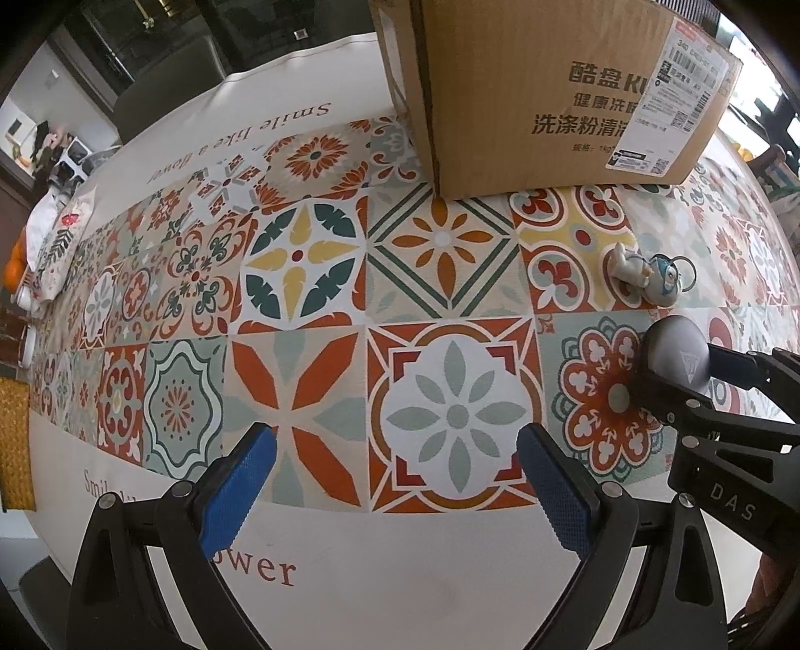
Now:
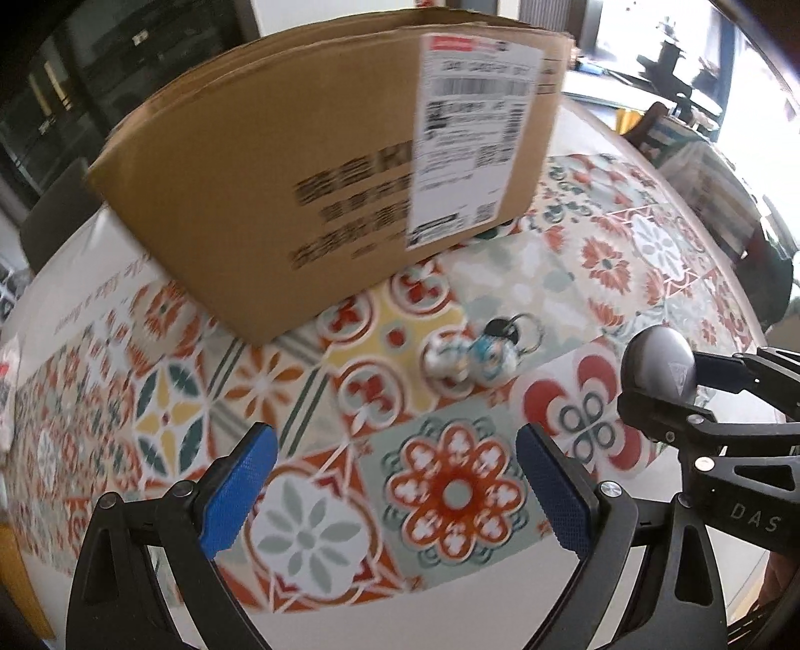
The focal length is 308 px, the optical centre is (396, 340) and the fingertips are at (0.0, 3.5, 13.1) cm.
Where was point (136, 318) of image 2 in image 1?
[273, 162]
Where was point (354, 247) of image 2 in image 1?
[578, 140]
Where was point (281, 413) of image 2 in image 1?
[462, 270]
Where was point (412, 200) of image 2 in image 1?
[628, 125]
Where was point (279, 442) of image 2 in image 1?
[453, 299]
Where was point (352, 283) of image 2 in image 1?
[554, 175]
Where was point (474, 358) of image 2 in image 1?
[657, 270]
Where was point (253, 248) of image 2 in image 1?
[520, 92]
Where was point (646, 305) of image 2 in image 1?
[755, 302]
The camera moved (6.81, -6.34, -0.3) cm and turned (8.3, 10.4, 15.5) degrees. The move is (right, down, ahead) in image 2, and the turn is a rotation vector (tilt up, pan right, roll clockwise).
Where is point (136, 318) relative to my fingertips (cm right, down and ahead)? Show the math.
Same point in image 1: (273, 162)
Lens distortion: too large to triangulate
Depth ≈ 21.3 cm
Right of the camera ≈ -24.6 cm
Down from the camera ≈ -2.0 cm
From the fingertips = (right, down, depth) − fingertips = (-24.6, -2.0, 21.3) − (0.0, 3.5, 13.1) = (-24.6, -5.5, 8.2) cm
If I closed now, would that point be between the fingertips? no
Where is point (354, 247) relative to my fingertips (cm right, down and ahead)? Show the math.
Same point in image 1: (578, 140)
Lens distortion: too large to triangulate
Depth ≈ 15.7 cm
Right of the camera ≈ -2.2 cm
Down from the camera ≈ -4.9 cm
From the fingertips = (right, down, depth) − fingertips = (-2.2, -4.9, 15.7) − (0.0, 3.5, 13.1) = (-2.2, -8.4, 2.6) cm
If I closed now, would that point be between the fingertips? no
